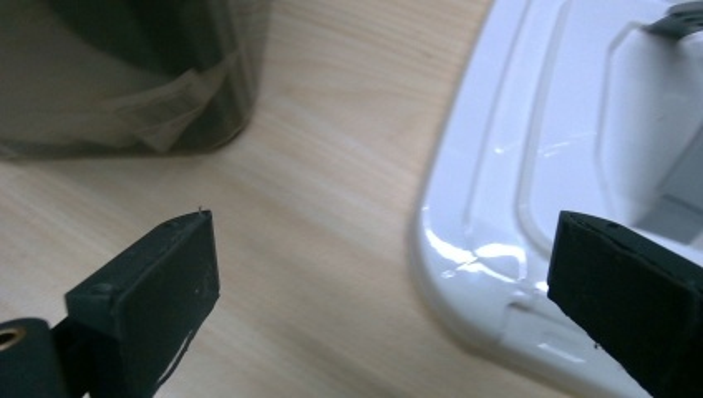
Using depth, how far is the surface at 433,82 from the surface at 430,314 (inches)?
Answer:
4.4 in
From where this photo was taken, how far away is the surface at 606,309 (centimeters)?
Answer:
7.3 cm
